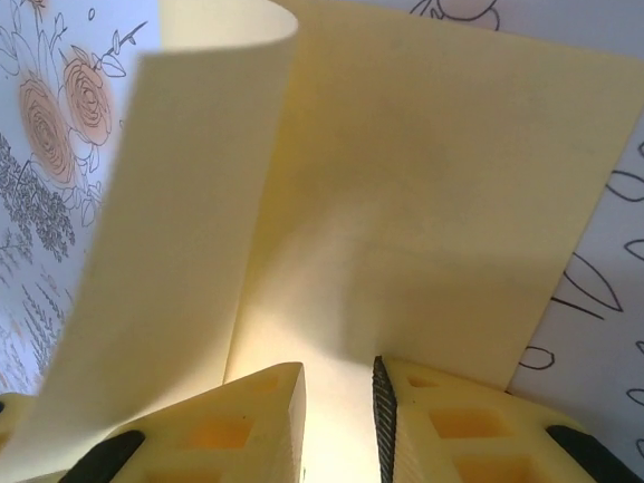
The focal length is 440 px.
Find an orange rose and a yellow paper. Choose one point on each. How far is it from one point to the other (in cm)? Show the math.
Orange rose: at (45, 125), depth ≈ 15.9 cm
Yellow paper: at (443, 158), depth ≈ 6.8 cm
Gap across the image ≈ 12.6 cm
Depth gap = 15.9 - 6.8 = 9.1 cm
Straight-line distance = √(gap across the image² + depth gap²) = √(12.6² + 9.1²) = 15.5 cm
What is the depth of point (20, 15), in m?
0.141
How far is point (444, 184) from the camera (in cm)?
7.0
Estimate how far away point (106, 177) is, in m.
0.143
